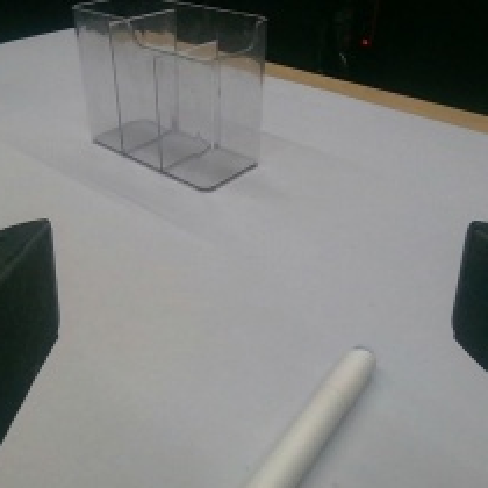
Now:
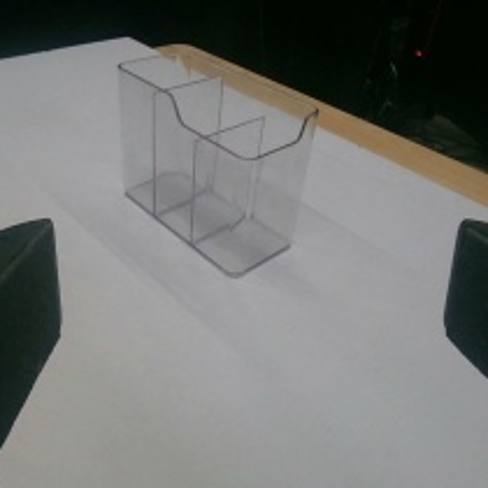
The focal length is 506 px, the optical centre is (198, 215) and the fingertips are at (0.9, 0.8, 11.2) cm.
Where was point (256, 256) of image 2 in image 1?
[226, 173]
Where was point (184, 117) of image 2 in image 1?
[141, 40]
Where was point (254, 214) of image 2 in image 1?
[219, 144]
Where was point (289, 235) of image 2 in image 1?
[256, 157]
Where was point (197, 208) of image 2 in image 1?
[164, 144]
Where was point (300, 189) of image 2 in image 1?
[260, 122]
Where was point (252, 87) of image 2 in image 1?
[203, 15]
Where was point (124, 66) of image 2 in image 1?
[80, 9]
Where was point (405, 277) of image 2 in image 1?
[375, 178]
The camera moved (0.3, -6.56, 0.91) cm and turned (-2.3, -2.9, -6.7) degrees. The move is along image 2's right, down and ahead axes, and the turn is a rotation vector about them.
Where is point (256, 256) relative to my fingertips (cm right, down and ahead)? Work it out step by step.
Same point in image 1: (226, 173)
Lens distortion: small
Corrected for the turn = (226, 173) rotated by (2.3, 2.9, 6.7) degrees = (258, 157)
Shift in y = 157 − 256 = -99 px
Pixels from centre = 157 − 215 = -58 px
Depth = (focal length × move down − pixels from centre × move ahead) ÷ shift = (506 × (-6.56) − (-58) × 0.91) ÷ (-99) = (-3319.36 − (-52.78)) ÷ (-99) = -3266.58 ÷ (-99) = 33.0 cm
Right of the camera = (x − centre x) × depth ÷ focal length = (256 − 198) × 33.0 ÷ 506 = 3.8 cm
Down from the camera = (y − centre y) × depth ÷ focal length = (256 − 215) × 33.0 ÷ 506 = 2.7 cm
From the fingertips = (right, down, depth) − fingertips = (3.8, 2.7, 33.0) − (0.9, 0.8, 11.2) = (2.9, 1.9, 21.8) cm
Between the fingers? no
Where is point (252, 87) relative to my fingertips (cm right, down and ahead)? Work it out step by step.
Same point in image 1: (203, 15)
Lens distortion: small
Corrected for the turn = (203, 15) rotated by (2.3, 2.9, 6.7) degrees = (254, -6)
Shift in y = -6 − 87 = -93 px
Pixels from centre = -6 − 215 = -221 px
Depth = (focal length × move down − pixels from centre × move ahead) ÷ shift = (506 × (-6.56) − (-221) × 0.91) ÷ (-93) = (-3319.36 − (-201.11)) ÷ (-93) = -3118.25 ÷ (-93) = 33.5 cm
Right of the camera = (x − centre x) × depth ÷ focal length = (252 − 198) × 33.5 ÷ 506 = 3.6 cm
Down from the camera = (y − centre y) × depth ÷ focal length = (87 − 215) × 33.5 ÷ 506 = -8.5 cm
From the fingertips = (right, down, depth) − fingertips = (3.6, -8.5, 33.5) − (0.9, 0.8, 11.2) = (2.7, -9.3, 22.3) cm
Between the fingers? no
